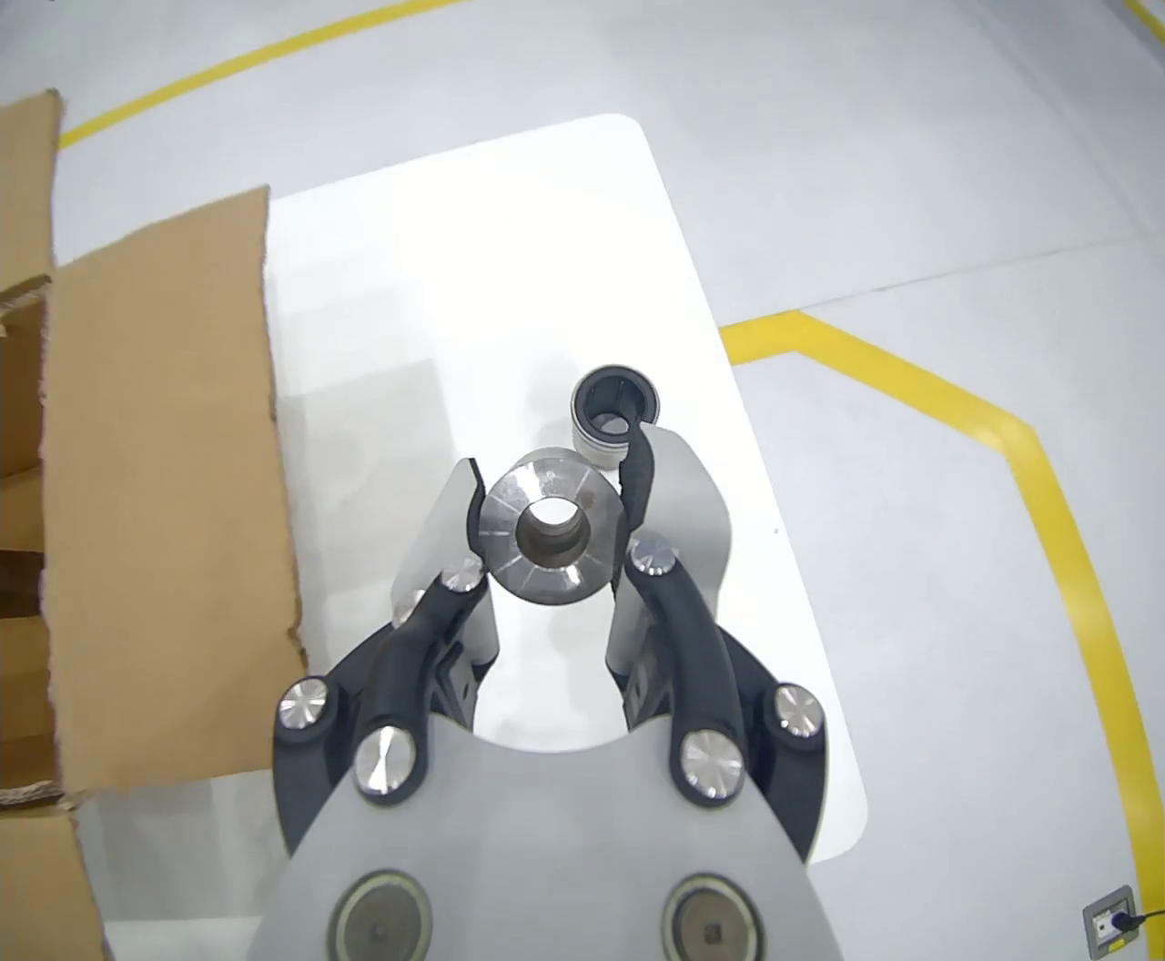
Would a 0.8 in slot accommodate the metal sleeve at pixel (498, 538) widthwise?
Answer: nope
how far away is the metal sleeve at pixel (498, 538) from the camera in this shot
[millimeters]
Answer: About 103 mm.
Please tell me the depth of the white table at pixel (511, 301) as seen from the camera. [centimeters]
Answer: The depth is 34.7 cm.
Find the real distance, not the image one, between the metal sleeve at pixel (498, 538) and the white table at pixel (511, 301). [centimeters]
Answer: I get 28.7 cm.
